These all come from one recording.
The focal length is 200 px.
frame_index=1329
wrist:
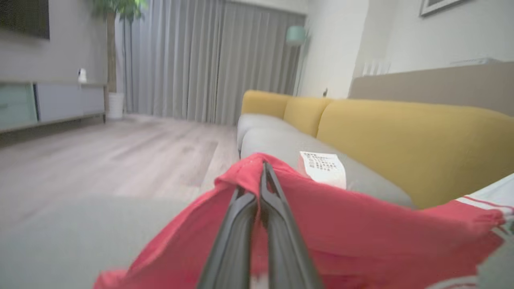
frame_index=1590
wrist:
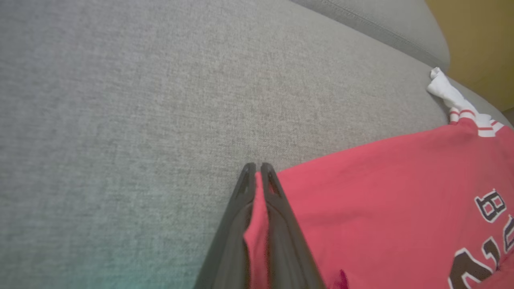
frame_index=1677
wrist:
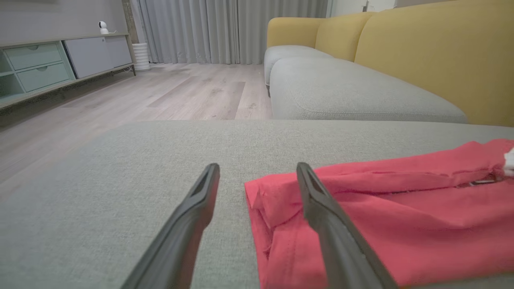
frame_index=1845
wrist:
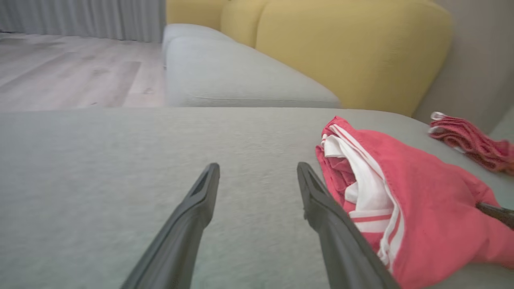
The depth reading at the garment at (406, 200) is 0.5 feet.
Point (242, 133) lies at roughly 0.9 feet from the camera.
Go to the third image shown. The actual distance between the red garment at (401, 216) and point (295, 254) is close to 0.3 feet.
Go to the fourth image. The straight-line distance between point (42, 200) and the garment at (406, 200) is 0.9 feet.
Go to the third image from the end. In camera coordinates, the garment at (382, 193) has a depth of 0.4 feet.
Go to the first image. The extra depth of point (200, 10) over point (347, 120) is 6.0 feet.
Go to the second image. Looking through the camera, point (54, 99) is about 0.3 feet away.
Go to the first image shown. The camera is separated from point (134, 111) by 11.2 feet.
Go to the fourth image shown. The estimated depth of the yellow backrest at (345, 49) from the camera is 2.3 feet.
